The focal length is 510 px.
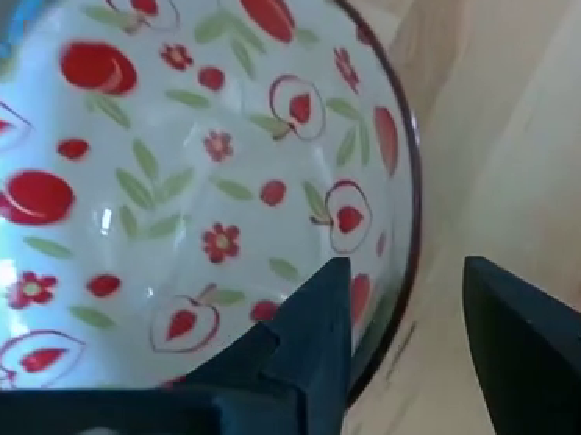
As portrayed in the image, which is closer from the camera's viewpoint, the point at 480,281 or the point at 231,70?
the point at 480,281

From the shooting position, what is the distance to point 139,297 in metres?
0.155

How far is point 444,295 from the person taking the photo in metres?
0.137

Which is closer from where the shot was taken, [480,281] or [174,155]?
[480,281]

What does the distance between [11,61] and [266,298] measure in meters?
0.092

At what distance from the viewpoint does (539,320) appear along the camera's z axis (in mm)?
72

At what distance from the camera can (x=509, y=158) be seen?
0.434 ft

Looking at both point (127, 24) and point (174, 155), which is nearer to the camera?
point (127, 24)

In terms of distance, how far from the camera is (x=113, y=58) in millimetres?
146

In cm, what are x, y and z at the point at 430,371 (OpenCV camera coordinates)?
(3.9, 4.3, 13.7)

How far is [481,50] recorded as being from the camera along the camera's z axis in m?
0.138

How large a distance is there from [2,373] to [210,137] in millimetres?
81

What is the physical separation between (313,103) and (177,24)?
0.134ft

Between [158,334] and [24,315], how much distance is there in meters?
0.033

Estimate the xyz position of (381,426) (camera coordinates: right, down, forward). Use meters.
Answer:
(0.026, 0.059, 0.142)

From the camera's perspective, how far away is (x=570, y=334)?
0.068 meters

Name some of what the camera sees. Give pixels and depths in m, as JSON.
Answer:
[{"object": "flowery bowl", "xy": [172, 172], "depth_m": 0.165}]

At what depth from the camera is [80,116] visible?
0.153 meters
